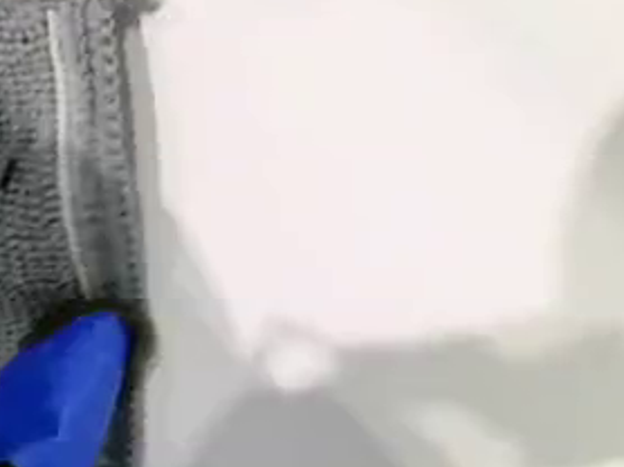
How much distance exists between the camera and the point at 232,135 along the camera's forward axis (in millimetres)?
119

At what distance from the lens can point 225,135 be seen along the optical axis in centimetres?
11.9

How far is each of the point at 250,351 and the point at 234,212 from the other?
0.019m

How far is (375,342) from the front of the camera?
0.123m

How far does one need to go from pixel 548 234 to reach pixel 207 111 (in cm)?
4.0

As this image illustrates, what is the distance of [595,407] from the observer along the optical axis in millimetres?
117

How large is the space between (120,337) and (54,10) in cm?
4.1

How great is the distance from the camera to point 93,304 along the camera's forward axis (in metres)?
0.125

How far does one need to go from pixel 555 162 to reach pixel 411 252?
19 mm

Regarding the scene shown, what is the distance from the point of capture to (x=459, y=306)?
0.118 metres

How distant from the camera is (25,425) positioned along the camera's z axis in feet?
0.352

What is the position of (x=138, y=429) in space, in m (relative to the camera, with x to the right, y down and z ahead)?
(-0.024, 0.027, 0.137)

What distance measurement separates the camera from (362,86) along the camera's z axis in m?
0.112

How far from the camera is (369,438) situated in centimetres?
12.7

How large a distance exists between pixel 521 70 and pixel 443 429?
0.143ft

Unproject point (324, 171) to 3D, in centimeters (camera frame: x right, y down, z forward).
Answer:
(0.1, -0.7, 11.7)

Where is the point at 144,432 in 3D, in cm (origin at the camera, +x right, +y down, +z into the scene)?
(-2.3, 2.7, 13.7)

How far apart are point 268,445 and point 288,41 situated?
0.172ft
